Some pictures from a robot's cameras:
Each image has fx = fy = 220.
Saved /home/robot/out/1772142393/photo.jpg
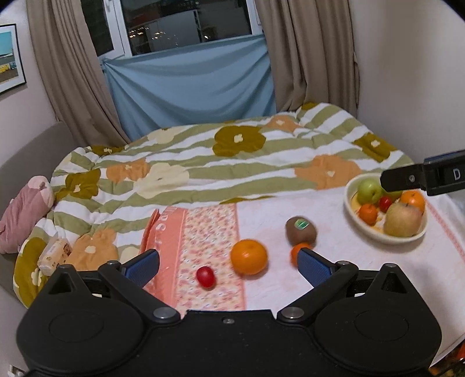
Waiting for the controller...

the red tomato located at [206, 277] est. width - 28 millimeters
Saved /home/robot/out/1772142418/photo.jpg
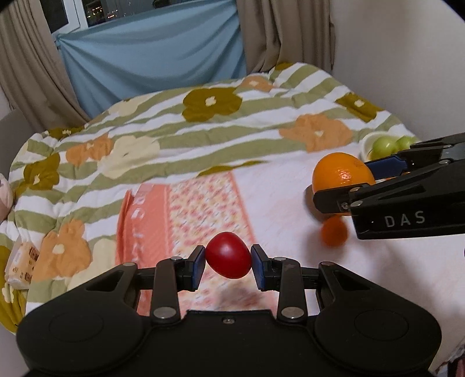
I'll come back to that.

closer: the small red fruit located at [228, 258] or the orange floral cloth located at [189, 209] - The small red fruit
